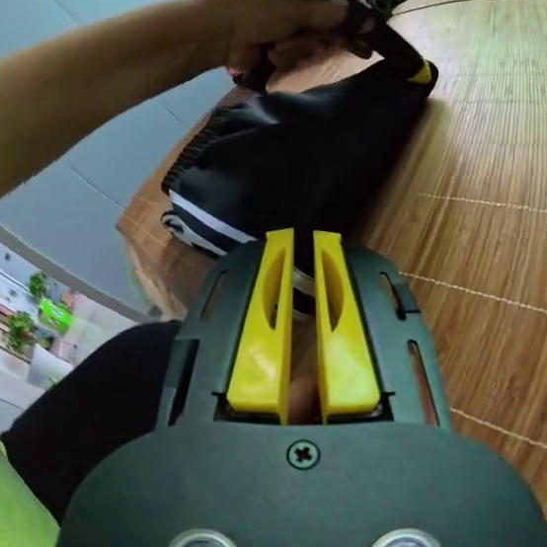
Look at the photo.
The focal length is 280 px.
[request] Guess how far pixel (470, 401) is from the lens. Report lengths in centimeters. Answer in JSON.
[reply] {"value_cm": 13.2}
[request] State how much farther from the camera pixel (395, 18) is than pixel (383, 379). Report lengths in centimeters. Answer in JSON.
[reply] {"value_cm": 42.1}
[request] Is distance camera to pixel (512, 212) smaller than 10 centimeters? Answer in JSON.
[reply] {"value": false}
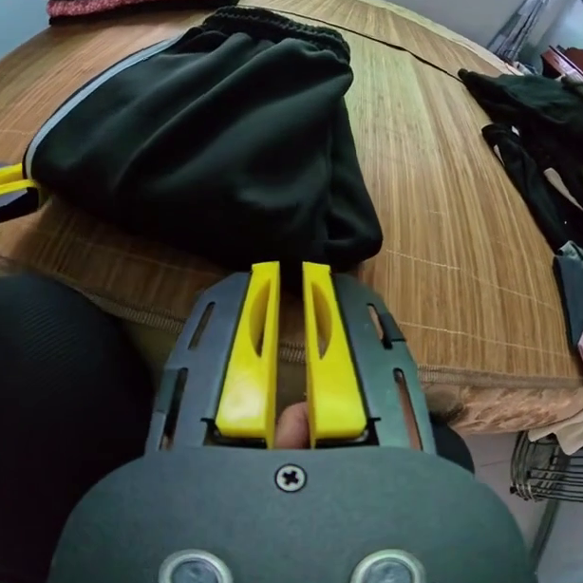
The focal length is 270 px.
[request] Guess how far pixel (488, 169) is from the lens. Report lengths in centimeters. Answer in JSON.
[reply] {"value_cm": 39.8}
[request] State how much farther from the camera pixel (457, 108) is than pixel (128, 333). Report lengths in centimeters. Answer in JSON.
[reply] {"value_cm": 25.3}
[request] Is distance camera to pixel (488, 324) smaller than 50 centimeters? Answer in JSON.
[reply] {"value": true}
